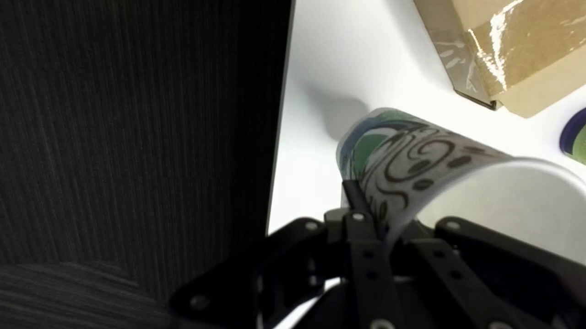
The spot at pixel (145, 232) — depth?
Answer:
114.2 cm
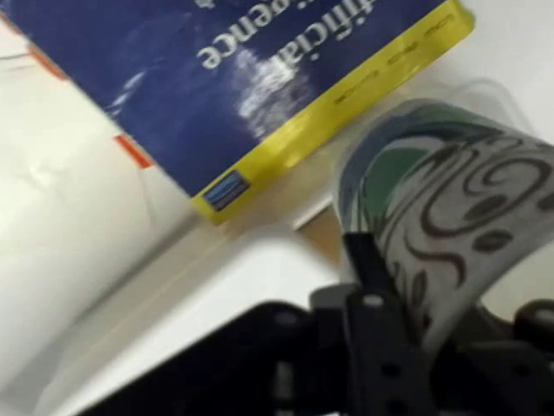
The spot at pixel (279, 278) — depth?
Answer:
31.1 cm
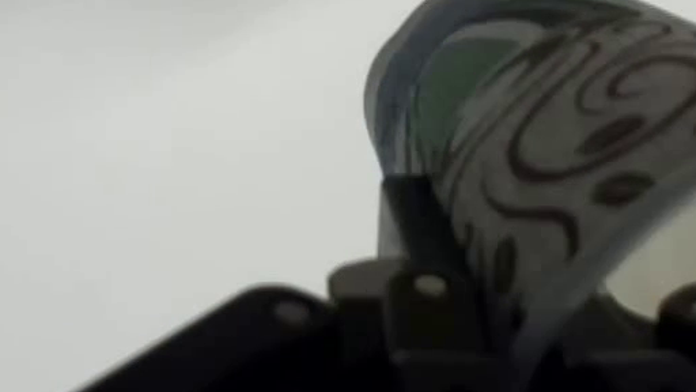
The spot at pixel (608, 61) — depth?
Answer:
14.9 cm
